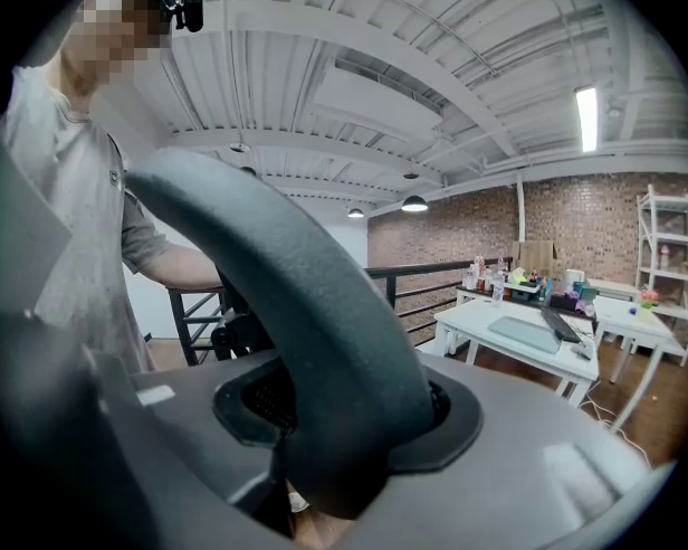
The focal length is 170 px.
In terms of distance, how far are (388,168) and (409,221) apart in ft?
7.530

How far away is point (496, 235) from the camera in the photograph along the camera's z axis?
2.581 metres

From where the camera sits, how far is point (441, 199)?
365.2cm

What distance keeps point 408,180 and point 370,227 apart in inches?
112.72

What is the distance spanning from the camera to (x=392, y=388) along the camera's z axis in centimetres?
6.1

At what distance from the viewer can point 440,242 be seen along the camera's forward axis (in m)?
3.867

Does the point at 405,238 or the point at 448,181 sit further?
the point at 405,238

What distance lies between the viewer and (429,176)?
10.698 feet

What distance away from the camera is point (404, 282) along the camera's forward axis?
519.0 cm

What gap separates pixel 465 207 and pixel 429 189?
131.7 cm

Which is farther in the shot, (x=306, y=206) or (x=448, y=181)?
(x=306, y=206)

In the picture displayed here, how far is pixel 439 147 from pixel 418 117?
119.6cm

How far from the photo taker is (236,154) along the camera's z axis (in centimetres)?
252.7

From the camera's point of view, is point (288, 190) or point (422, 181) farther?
point (288, 190)

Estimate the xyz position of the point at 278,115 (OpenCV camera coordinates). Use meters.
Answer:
(-0.917, -2.169, 1.691)

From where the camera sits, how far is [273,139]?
80.21 inches

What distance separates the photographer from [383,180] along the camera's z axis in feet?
13.750

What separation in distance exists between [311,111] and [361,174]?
8.986 feet

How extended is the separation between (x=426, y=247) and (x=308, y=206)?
4236 mm

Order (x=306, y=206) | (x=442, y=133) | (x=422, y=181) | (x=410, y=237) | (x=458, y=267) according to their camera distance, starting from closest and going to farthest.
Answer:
(x=458, y=267) → (x=442, y=133) → (x=422, y=181) → (x=410, y=237) → (x=306, y=206)

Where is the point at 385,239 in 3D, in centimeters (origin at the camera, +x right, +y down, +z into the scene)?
(151.4, -127.0, 591.1)

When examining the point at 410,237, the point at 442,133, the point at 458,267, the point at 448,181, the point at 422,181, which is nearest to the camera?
the point at 458,267

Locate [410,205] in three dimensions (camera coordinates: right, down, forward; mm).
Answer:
(1251, -1312, 2903)
